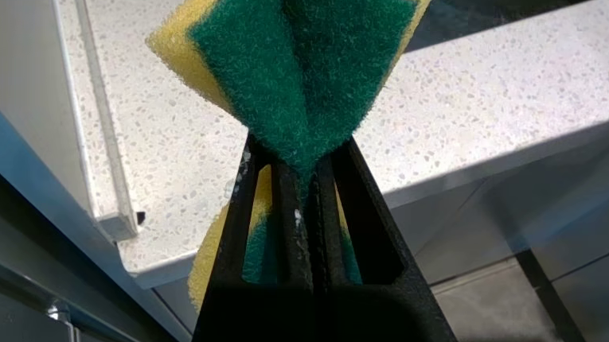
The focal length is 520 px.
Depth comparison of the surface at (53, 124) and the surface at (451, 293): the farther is the surface at (451, 293).
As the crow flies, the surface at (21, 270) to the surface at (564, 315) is 114.0 centimetres.
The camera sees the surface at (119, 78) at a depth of 36.8 centimetres.
